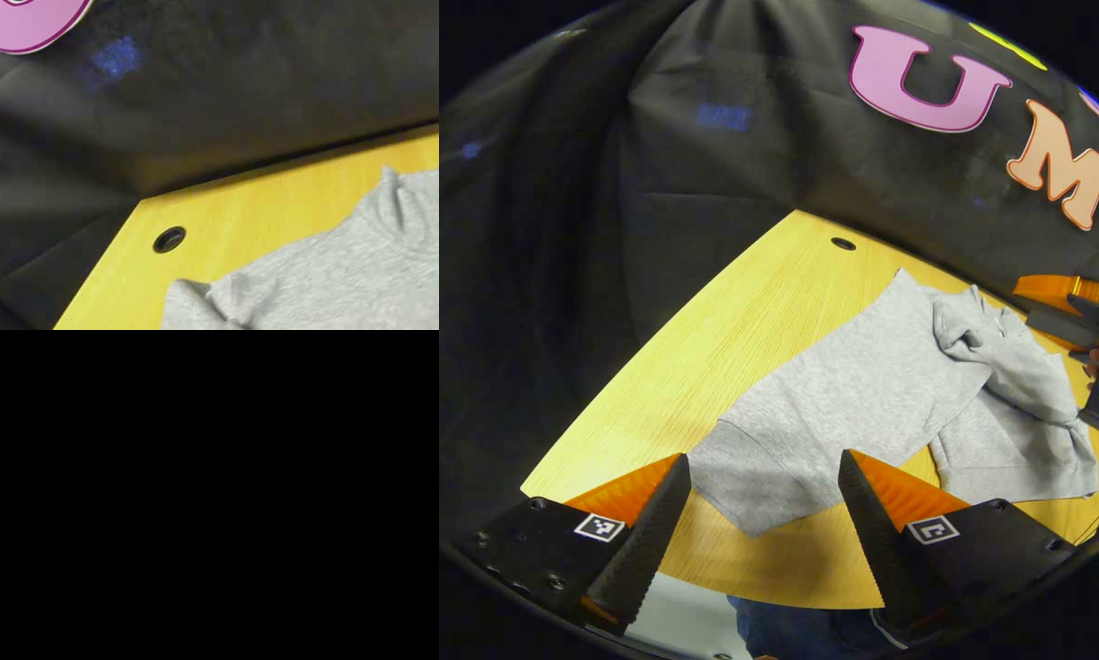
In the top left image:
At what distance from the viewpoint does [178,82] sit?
439 mm

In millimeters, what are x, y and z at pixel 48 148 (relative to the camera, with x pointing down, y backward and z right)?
(-33, -486, -254)

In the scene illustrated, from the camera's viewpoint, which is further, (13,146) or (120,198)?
(120,198)

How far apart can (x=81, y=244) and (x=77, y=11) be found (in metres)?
0.434

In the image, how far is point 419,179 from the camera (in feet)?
1.095

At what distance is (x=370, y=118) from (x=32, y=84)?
44.7cm

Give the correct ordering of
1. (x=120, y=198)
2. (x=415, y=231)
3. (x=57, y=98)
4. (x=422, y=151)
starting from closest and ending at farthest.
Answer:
(x=415, y=231) < (x=422, y=151) < (x=57, y=98) < (x=120, y=198)

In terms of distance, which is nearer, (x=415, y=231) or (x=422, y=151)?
(x=415, y=231)

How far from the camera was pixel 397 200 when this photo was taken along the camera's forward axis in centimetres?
32.3

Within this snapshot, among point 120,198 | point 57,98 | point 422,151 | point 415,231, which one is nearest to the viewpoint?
point 415,231

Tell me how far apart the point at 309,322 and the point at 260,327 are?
0.042 metres

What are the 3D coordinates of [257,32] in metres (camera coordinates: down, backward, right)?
(-0.174, -0.385, 0.045)

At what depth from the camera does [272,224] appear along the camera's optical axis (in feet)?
1.330

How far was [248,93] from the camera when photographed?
1.414 feet

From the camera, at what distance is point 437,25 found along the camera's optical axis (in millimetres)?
326

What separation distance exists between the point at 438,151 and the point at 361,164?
10.3 cm

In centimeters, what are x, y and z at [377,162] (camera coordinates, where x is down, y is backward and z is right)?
(-0.8, -41.7, 19.9)

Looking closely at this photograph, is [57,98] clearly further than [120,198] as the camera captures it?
No

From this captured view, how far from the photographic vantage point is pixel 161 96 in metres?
0.453

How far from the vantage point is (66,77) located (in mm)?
438

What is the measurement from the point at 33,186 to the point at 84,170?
0.090 metres

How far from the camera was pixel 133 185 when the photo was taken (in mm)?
561

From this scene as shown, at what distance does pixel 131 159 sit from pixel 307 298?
34.9 centimetres
